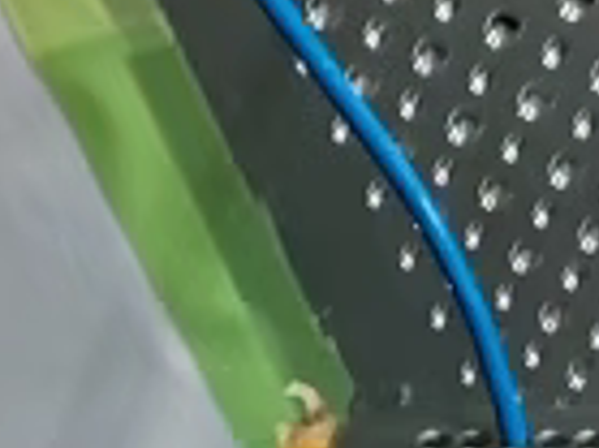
[request] What depth would a depth sensor at the camera report for the spot at (96, 88)? No need to be exact.
[reply] 357 mm.
[request] depth of the spot at (265, 415) relative to the spot at (575, 264), how much more
No need to be exact.
[reply] 52 mm.
[request] What's the straight distance from the spot at (62, 187) over to the spot at (575, 264)? No need to be exact.
[reply] 144 mm.
[request] Quick one: depth of the spot at (127, 174)? No need to be exact.
[reply] 367 mm.
[request] Straight-line distance, the spot at (88, 144) to the spot at (127, 174)? No need to be exact.
[reply] 13 mm.
[request] please estimate depth for the spot at (62, 187)
No need to be exact.
[reply] 378 mm.
[request] How far does the spot at (71, 329) lie from the point of view of this shot? No need to be exact.
[reply] 403 mm.
